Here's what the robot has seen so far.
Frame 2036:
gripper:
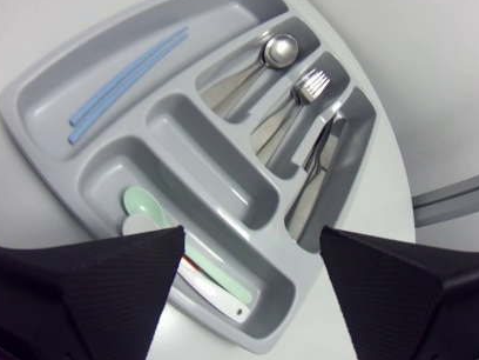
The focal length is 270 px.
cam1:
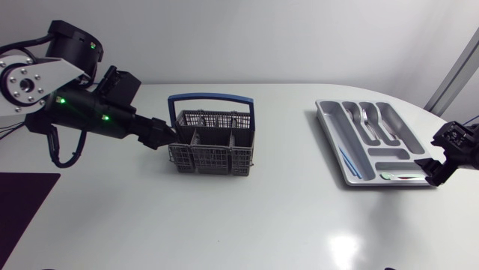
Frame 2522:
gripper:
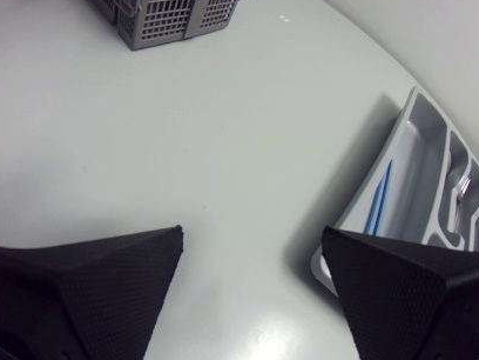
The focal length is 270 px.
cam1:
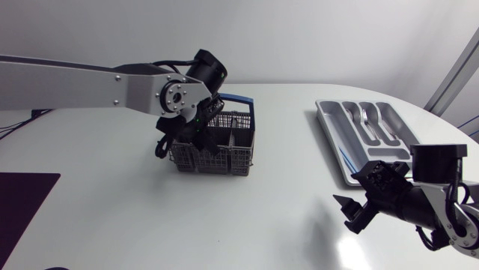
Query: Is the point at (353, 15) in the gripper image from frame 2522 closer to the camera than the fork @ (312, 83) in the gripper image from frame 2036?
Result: no
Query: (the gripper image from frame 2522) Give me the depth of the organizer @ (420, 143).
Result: 36.1 cm
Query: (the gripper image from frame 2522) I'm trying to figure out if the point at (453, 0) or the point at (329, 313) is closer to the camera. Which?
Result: the point at (329, 313)
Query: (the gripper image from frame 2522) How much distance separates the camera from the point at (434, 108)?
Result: 33.3 cm
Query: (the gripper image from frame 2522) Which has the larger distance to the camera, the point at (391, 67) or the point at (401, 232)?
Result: the point at (391, 67)
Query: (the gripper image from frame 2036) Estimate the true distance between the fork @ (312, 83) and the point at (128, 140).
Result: 26.3 cm
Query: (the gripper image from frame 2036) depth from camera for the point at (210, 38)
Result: 28.7 cm
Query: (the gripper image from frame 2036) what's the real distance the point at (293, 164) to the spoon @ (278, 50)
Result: 16.8 cm
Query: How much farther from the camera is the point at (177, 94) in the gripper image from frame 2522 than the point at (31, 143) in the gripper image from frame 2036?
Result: 10.7 cm
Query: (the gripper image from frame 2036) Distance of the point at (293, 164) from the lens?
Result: 24.6 cm
